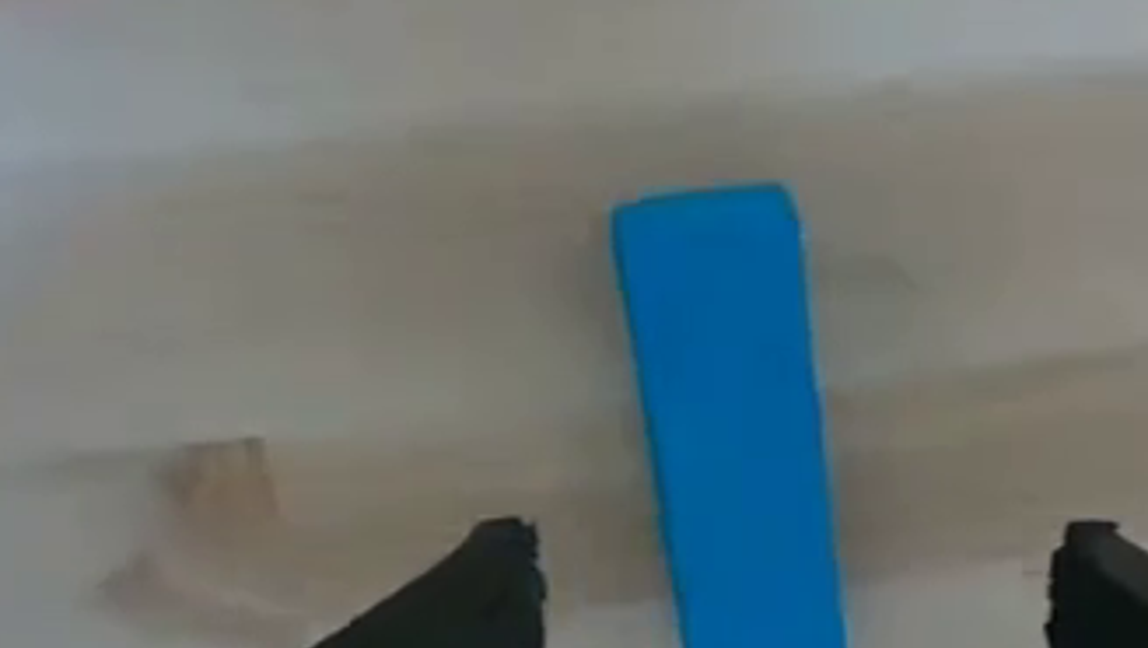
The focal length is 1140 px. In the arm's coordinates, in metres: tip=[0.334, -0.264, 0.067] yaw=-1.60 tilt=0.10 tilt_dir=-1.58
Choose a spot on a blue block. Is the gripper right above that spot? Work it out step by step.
Blue block: at (705, 239)
Where the gripper would land: (730, 374)
Error right in the picture ≈ -0.004 m
Error up in the picture ≈ 0.019 m
Picture right, in the arm's axes = (cos(yaw), sin(yaw)) = (cos(-1.60), sin(-1.60)) = (-0.029, -1.000)
Picture up, in the arm's axes = (-sin(yaw), cos(yaw)) = (1.000, -0.029)
Move = error right × picture right + error up × picture up = -0.004 × (-0.029, -1.000) + 0.019 × (1.000, -0.029) = (0.019, 0.003) m
Target = tip + move = (0.334, -0.264) + (0.019, 0.003) = (0.353, -0.261) m
Distance to move = √(0.019² + 0.003²) = 0.019 m
Lined up (within 0.02 m)? 0.019 < 0.02, so yes
